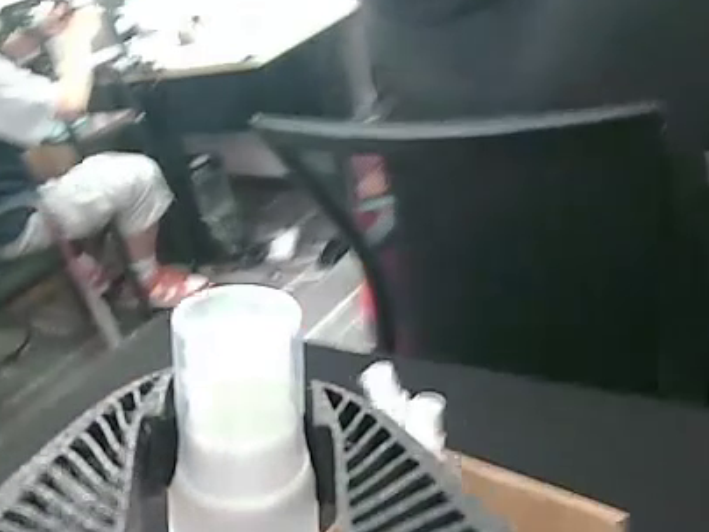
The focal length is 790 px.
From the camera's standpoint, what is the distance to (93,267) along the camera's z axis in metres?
2.203

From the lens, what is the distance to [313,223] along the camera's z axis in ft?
8.796

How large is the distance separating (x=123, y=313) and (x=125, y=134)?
0.551 m

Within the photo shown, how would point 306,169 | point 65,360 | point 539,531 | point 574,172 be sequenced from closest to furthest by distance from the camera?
point 539,531
point 574,172
point 306,169
point 65,360

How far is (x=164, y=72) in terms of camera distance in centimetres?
232.3

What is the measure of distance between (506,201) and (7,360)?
83.99 inches

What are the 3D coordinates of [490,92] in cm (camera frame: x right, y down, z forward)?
(13.6, -17.5, 81.4)

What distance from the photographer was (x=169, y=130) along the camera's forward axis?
8.051 feet

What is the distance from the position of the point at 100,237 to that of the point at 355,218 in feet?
4.819

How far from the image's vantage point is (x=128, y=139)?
237.6 centimetres

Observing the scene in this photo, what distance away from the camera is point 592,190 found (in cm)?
72.2

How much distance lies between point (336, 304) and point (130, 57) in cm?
105.4

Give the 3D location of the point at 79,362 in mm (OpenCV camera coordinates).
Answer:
(-825, 291, 2331)

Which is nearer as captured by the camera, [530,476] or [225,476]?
[225,476]

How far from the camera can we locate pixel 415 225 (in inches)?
32.92

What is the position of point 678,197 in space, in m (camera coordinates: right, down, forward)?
(0.276, -0.059, 0.712)

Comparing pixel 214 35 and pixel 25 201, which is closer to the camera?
pixel 25 201

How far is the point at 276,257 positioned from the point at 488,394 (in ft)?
6.346

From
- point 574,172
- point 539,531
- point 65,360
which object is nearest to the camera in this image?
point 539,531

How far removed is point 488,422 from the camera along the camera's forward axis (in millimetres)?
637

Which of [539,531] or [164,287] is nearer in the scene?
[539,531]

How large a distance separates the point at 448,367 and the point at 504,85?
293 mm

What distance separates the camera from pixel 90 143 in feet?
7.473
